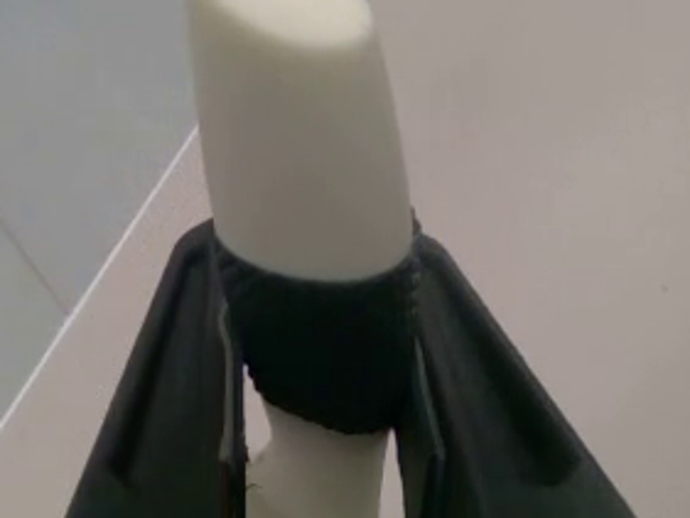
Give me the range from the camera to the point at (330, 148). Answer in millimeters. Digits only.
69
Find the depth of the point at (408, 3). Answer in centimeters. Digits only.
83.9
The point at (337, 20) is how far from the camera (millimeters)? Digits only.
66
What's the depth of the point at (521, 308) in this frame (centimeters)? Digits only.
51.4
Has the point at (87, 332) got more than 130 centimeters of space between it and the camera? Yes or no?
no
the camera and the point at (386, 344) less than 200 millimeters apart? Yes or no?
yes
